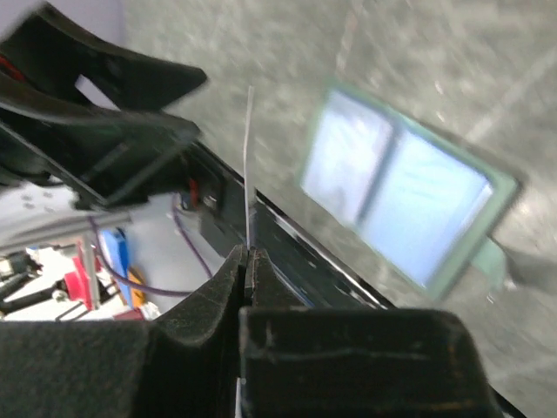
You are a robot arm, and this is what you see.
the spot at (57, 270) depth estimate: 1.354 meters
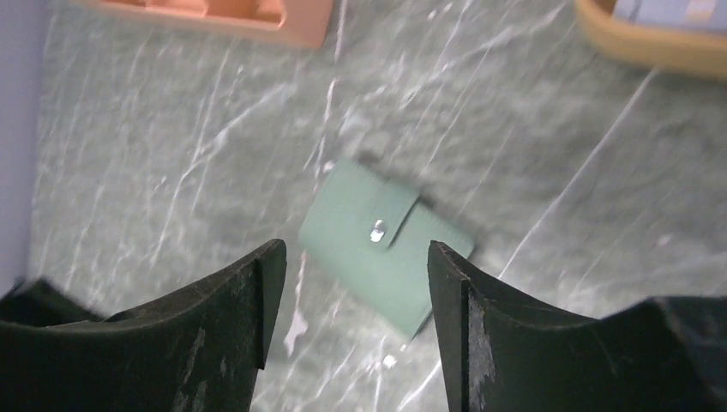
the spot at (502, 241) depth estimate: 0.214 meters
